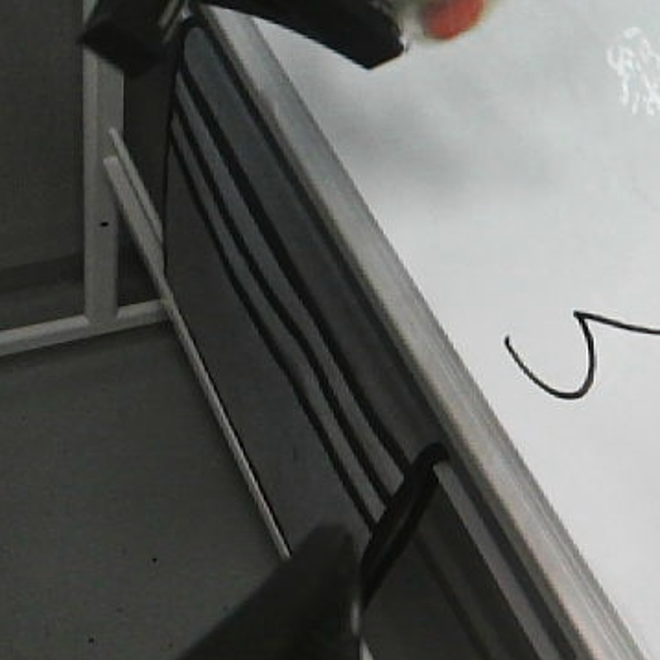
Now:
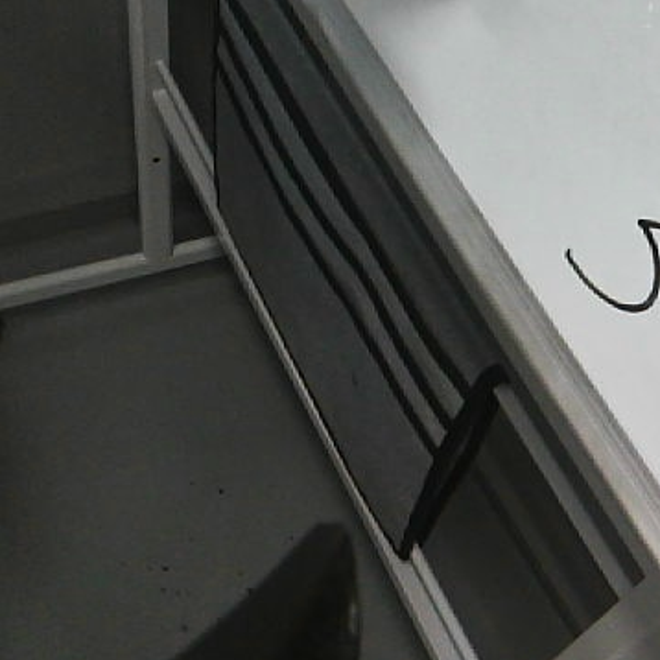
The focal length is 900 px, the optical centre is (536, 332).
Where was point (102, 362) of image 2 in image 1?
[36, 426]
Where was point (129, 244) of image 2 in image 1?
[72, 306]
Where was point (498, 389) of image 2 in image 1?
[438, 467]
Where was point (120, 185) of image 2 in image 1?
[65, 247]
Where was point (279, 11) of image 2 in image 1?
[234, 93]
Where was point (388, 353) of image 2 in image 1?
[330, 427]
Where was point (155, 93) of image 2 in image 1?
[106, 159]
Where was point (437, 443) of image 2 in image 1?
[377, 518]
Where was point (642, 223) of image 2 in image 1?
[577, 315]
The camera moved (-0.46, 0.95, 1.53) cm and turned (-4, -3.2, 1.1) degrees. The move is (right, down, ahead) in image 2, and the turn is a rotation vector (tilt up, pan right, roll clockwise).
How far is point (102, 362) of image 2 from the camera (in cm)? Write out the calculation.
In image 1: (36, 426)
Lens distortion: small
With the camera's turn undone = (36, 426) rotated by (4, 3.2, -1.1) degrees = (103, 370)
Shift in y = 370 - 362 = 8 px, too small to triangulate
Depth by eye ~ 122.1 cm
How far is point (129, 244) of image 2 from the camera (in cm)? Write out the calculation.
In image 1: (72, 306)
Lens distortion: small
With the camera's turn undone = (72, 306) rotated by (4, 3.2, -1.1) degrees = (131, 253)
Shift in y = 253 - 244 = 9 px, too small to triangulate
Depth by eye ~ 126.8 cm
